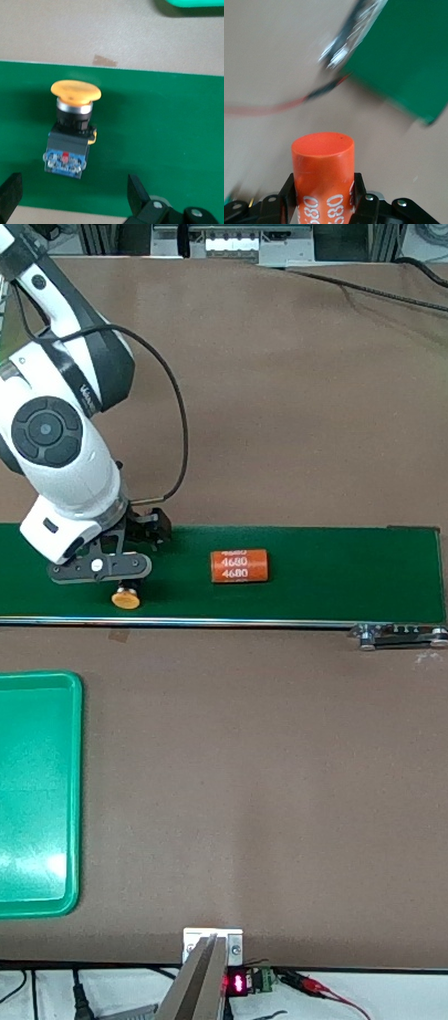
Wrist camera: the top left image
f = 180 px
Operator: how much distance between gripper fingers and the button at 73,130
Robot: Something like 5.0 centimetres.
